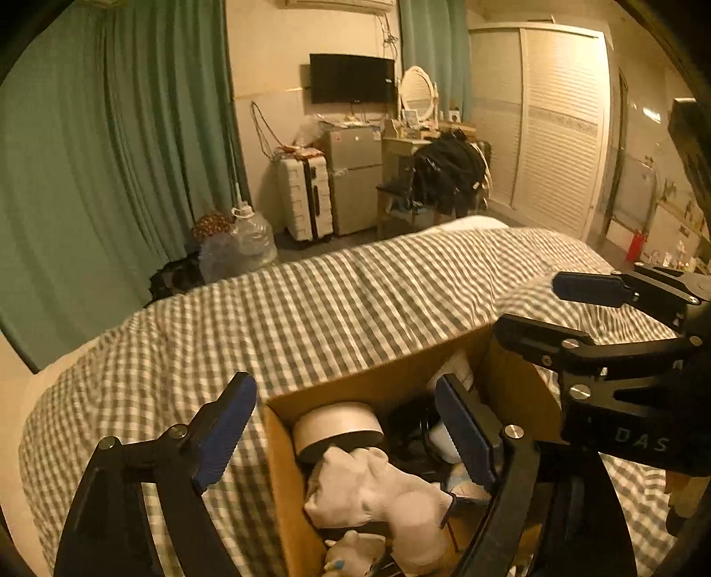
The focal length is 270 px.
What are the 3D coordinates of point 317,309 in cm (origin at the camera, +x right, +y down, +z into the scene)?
(-3.7, 0.9, 36.3)

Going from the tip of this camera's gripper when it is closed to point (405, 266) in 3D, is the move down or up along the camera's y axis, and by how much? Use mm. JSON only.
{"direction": "up", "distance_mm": 91}

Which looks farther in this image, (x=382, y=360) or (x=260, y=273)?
(x=260, y=273)

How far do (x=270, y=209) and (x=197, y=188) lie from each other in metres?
0.61

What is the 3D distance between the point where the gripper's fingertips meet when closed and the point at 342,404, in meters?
0.10

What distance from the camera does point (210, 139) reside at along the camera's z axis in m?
1.52

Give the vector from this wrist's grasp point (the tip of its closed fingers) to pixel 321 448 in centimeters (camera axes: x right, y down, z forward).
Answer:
(-1.9, 8.3, 6.7)

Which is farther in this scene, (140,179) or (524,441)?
(140,179)

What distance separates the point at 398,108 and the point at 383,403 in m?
2.26

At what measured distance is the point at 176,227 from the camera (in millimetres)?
1718

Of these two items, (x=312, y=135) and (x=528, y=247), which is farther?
(x=312, y=135)

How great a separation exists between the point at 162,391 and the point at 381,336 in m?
0.27

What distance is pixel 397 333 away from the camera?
33.1 centimetres

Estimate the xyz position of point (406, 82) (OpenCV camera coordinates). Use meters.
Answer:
(0.502, -1.804, 1.653)

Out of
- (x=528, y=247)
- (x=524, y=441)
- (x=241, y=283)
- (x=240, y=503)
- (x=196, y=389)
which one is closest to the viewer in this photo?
(x=524, y=441)

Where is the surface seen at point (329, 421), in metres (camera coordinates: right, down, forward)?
(-0.012, 0.093, 0.201)

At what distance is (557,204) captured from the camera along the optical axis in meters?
1.63

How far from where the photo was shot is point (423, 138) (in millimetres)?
1747

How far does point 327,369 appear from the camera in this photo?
0.30 m

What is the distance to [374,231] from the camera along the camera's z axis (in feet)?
6.32

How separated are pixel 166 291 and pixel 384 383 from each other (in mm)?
1802

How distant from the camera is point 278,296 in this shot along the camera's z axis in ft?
1.25

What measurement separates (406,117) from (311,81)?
79.9 centimetres

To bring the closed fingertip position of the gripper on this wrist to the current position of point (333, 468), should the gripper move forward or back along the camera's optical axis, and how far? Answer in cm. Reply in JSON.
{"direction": "forward", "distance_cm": 4.9}

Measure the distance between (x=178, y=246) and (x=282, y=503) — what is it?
2146 millimetres

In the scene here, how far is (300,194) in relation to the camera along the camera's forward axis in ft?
5.16

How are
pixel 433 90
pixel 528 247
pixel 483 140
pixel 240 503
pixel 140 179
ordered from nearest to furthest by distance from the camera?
pixel 240 503 → pixel 528 247 → pixel 140 179 → pixel 433 90 → pixel 483 140
